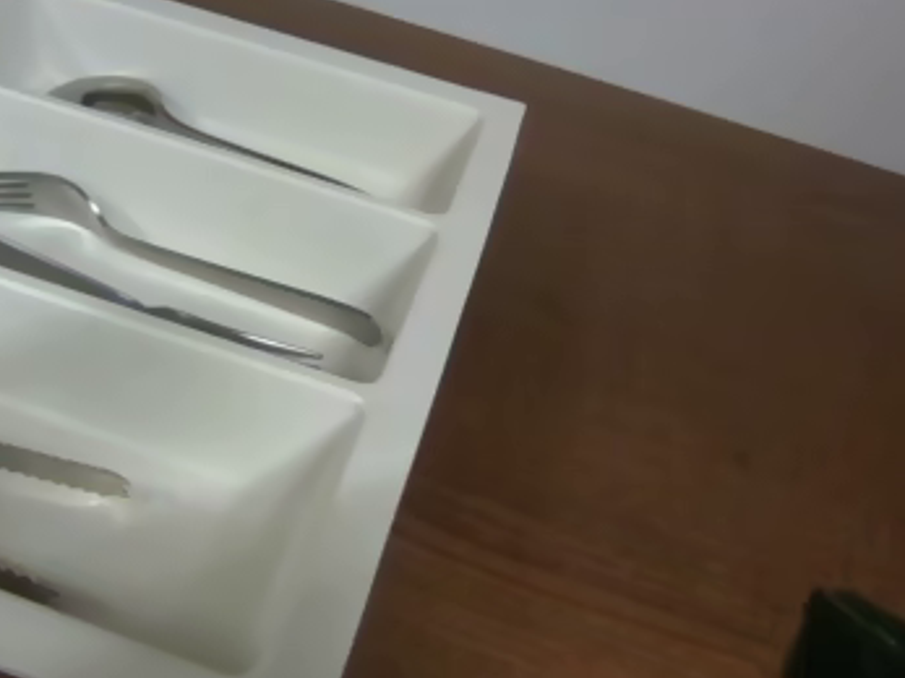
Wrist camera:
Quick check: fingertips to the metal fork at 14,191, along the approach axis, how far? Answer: 27.9 centimeters
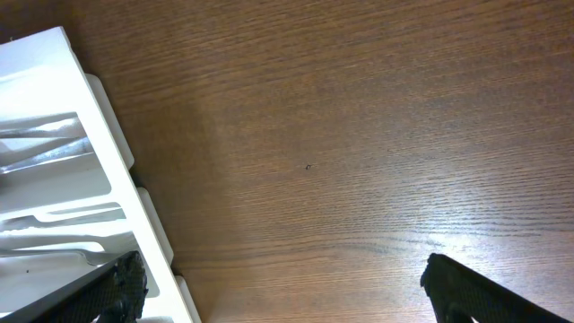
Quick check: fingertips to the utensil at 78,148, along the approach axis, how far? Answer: 16.7 centimeters
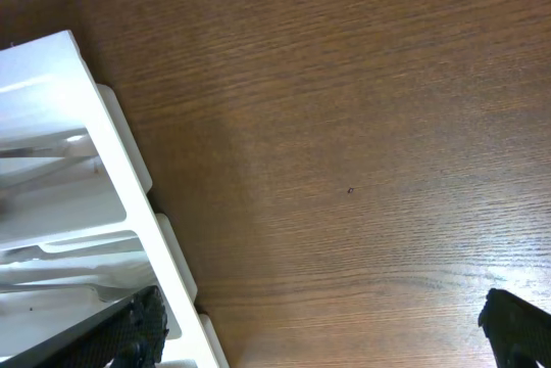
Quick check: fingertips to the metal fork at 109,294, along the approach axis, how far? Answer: 15.6 centimeters
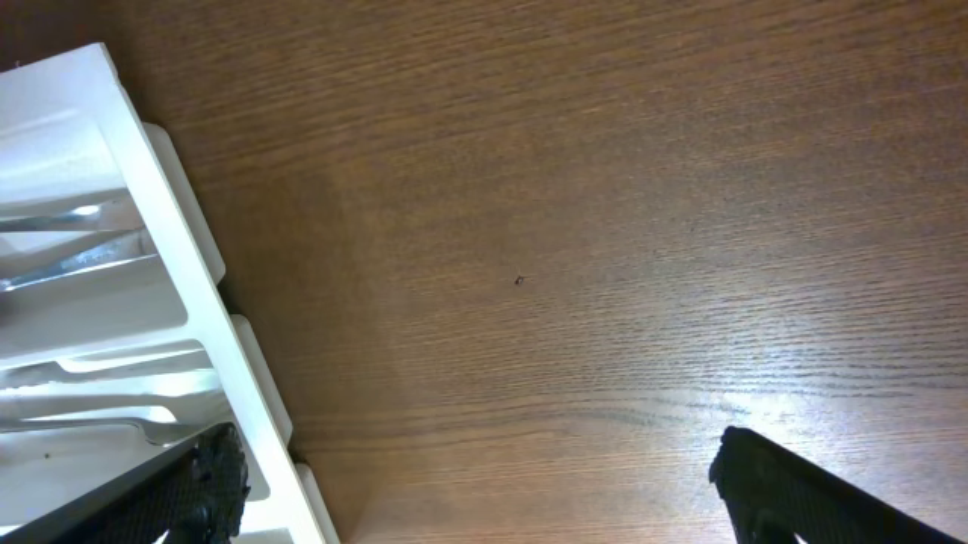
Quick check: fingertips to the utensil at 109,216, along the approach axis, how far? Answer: 17.2 centimeters
